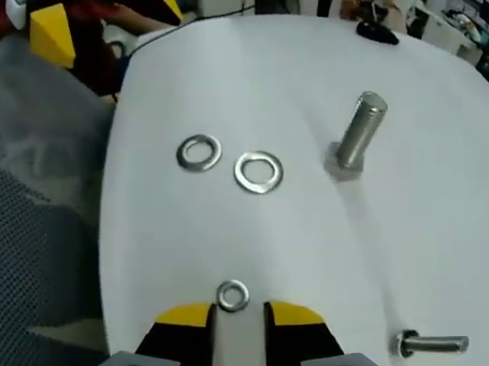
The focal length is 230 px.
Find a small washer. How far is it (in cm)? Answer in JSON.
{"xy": [232, 296], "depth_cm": 12.6}
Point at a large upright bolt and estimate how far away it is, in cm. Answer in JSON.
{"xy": [358, 134], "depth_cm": 12.4}
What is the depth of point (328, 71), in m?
0.227
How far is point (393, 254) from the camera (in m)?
0.128
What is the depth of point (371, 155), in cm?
16.6
